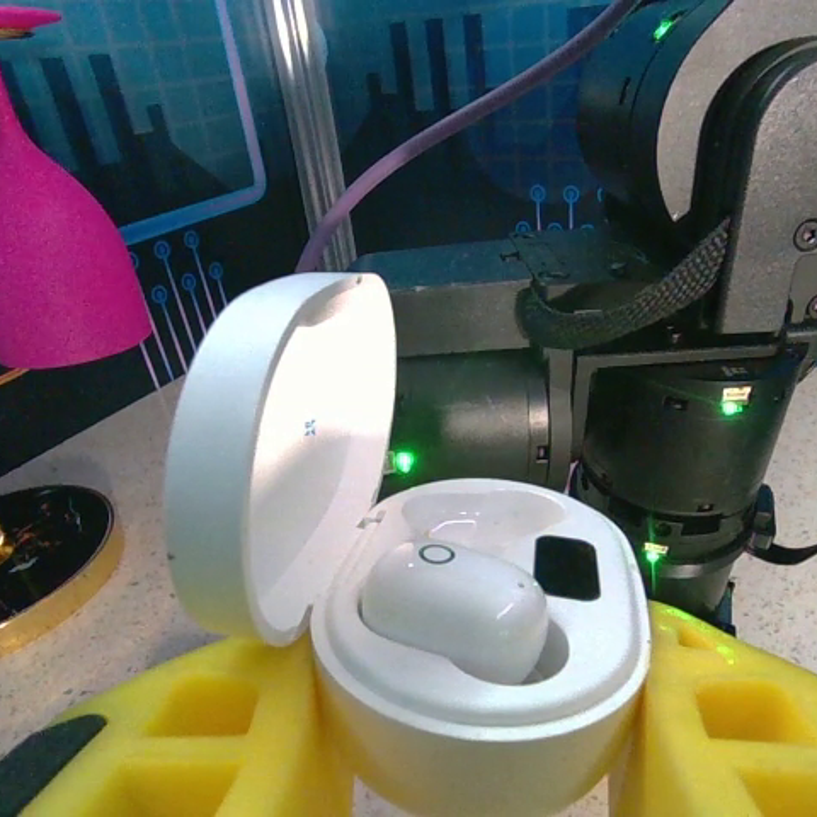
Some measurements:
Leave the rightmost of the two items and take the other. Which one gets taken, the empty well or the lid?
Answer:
the lid
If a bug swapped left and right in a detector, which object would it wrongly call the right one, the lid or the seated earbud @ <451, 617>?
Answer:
the lid
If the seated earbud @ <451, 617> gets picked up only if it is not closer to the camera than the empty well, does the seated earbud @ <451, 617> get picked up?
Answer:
no
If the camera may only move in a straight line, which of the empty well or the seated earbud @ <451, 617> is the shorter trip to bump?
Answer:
the seated earbud
